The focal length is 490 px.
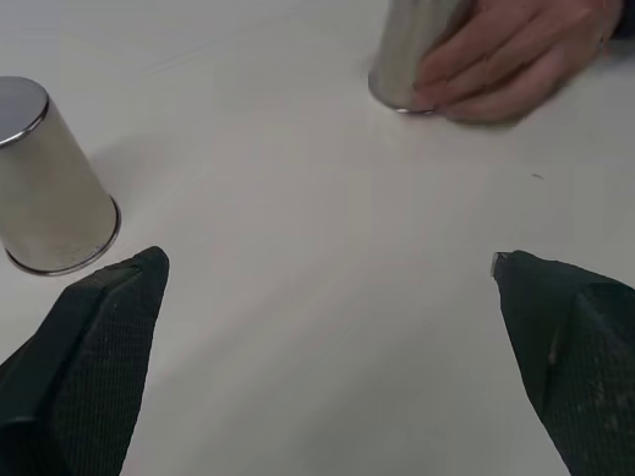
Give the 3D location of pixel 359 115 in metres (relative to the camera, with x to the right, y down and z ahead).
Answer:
(0.026, -0.077, 0.304)

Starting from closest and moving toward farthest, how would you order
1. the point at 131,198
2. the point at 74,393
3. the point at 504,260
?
the point at 74,393, the point at 504,260, the point at 131,198

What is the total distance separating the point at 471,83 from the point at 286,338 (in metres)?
0.181

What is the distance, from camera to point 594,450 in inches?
2.84

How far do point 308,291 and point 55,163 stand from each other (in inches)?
4.96

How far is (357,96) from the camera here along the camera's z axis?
31.5cm

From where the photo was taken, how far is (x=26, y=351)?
62mm

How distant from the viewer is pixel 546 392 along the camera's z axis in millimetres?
83

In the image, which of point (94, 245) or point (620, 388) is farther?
point (94, 245)

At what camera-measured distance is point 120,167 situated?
0.274 meters

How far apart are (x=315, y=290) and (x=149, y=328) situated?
141mm

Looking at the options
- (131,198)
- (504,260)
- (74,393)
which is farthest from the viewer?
(131,198)

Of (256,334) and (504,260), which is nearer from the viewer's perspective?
(504,260)

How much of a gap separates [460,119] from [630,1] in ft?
0.405

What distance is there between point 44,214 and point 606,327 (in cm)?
21.7

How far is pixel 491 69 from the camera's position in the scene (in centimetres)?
27.5

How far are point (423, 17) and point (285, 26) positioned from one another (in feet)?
0.423

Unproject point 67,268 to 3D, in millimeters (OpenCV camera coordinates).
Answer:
(-126, 16, 237)

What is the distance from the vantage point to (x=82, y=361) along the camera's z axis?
63 millimetres

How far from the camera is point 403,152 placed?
28.8cm

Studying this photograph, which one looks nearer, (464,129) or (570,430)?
(570,430)

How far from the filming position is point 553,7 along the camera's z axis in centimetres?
26.7

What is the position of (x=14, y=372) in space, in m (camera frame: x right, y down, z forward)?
(-0.039, 0.017, 0.059)
